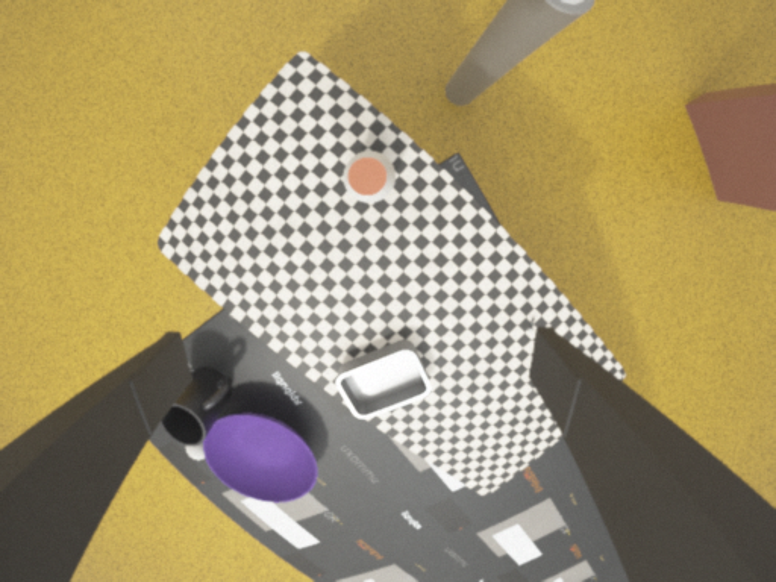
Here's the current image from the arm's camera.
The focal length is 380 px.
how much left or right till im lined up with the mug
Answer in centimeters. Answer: Left by 22.3 cm
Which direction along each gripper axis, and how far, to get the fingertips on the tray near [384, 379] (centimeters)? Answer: Right by 0.7 cm, down by 21.9 cm and forward by 33.2 cm
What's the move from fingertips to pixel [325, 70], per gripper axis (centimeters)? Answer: Left by 5.9 cm, up by 16.5 cm and forward by 34.9 cm
